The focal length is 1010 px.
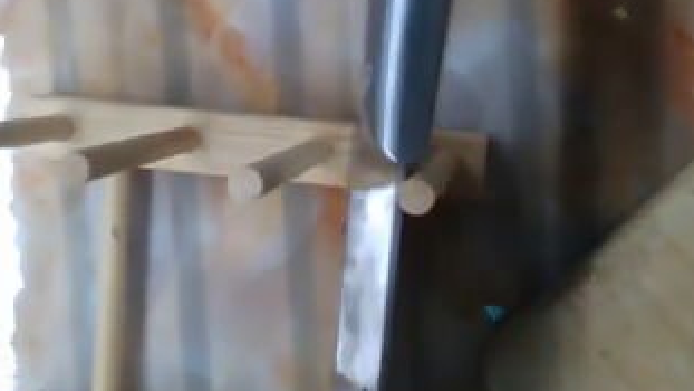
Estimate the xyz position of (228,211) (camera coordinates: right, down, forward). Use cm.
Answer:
(-4.1, 0.5, 35.4)

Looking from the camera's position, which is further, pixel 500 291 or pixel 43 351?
pixel 43 351

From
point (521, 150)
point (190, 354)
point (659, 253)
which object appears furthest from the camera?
point (190, 354)

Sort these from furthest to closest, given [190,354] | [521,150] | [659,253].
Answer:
[190,354], [521,150], [659,253]

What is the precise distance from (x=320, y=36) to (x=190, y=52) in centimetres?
4.5

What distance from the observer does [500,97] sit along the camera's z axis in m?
0.334

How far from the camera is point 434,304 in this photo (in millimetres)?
346

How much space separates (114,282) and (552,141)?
0.527 ft

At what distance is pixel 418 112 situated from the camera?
0.832 feet

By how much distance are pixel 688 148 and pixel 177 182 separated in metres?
0.174

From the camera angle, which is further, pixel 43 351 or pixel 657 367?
pixel 43 351

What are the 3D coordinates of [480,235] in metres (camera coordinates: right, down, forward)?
(0.046, 0.014, 0.341)

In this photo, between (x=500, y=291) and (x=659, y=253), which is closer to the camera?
(x=659, y=253)

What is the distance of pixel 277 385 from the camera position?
35.9cm

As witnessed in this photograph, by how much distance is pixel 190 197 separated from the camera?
1.168 feet

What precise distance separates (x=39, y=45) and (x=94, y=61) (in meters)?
0.021

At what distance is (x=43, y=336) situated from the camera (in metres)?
0.371

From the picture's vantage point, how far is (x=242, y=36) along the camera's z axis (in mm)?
345

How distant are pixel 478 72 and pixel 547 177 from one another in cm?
4.2

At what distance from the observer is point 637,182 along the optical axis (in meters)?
0.330

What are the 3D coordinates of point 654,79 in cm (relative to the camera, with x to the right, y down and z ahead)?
(10.1, -3.8, 32.5)

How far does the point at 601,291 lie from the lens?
12.54 inches

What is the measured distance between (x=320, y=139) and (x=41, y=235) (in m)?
0.110
